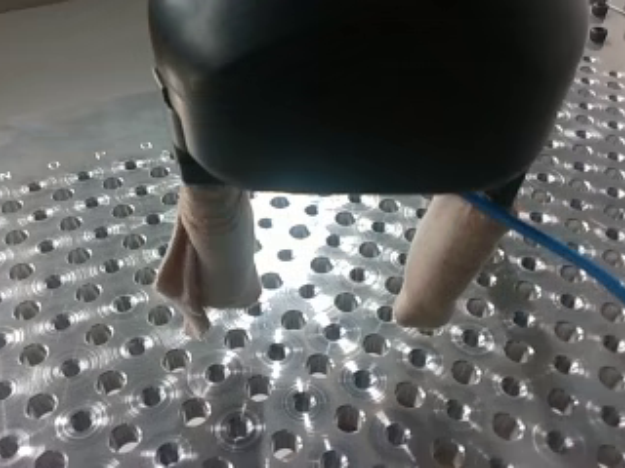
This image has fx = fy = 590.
Operator: The surface at (211, 435) is how far from the camera in mm?
Robot: 164 millimeters
Operator: Estimate depth: the surface at (186, 367). Measure in mm.
Robot: 182 millimeters
Operator: Between the surface at (141, 301) and the surface at (481, 285), how far is it in mm?
Robot: 119 millimeters
Operator: So how far away from us is the surface at (141, 301) in this picture in mm?
Robot: 202 millimeters
Operator: Which is farther out, the surface at (463, 420) or the surface at (481, 285)?
Robot: The surface at (481, 285)
Operator: How far away does the surface at (569, 273) sit from the point where this was shot in mm?
Robot: 216 millimeters
Operator: Distance from the surface at (463, 420) to the surface at (81, 256) in mm?
Robot: 146 millimeters
